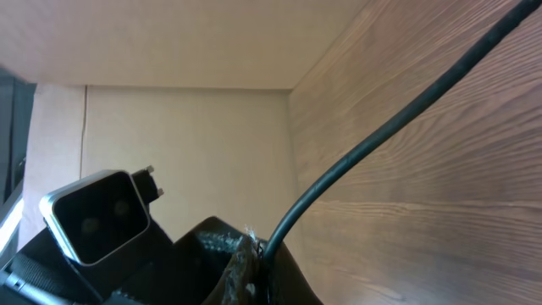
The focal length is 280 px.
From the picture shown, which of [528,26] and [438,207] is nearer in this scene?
[528,26]

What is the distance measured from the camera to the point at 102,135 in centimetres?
90.7

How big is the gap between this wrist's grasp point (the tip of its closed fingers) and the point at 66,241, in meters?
0.119

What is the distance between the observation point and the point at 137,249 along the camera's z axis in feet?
0.538

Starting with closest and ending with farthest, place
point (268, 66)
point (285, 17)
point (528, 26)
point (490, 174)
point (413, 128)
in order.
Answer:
point (528, 26), point (490, 174), point (413, 128), point (285, 17), point (268, 66)

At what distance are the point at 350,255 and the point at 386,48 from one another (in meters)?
0.445

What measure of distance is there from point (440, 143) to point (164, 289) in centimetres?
38.6

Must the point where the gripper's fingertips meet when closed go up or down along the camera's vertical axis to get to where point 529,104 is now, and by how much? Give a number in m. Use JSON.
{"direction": "up", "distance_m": 0.083}

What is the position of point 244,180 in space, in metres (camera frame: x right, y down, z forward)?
(-0.083, 0.101, 0.947)

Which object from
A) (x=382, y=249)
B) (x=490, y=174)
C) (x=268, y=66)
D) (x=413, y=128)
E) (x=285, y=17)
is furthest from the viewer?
(x=268, y=66)

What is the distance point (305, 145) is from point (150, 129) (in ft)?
1.725

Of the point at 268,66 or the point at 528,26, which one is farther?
the point at 268,66

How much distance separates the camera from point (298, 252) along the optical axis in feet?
3.024

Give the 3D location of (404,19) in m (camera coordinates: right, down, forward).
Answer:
(0.216, -0.209, 0.434)

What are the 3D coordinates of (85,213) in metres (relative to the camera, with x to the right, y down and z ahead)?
(-0.101, 0.034, 0.150)

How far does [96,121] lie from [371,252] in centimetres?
91.3

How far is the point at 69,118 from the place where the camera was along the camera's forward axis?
0.921 metres

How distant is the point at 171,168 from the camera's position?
3.022ft

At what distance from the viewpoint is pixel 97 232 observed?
15.3cm

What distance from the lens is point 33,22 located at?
54.4 centimetres

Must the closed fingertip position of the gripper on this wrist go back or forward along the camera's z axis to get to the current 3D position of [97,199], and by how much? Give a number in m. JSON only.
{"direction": "forward", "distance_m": 0.059}

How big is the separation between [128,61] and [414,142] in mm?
691

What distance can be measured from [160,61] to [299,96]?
41.5 cm

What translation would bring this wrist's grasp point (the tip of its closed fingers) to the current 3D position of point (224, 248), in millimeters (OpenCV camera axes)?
(-25, 22, 66)

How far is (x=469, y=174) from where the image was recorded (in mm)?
344

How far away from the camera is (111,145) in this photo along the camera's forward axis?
2.968 feet

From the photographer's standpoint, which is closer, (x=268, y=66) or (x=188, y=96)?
(x=268, y=66)
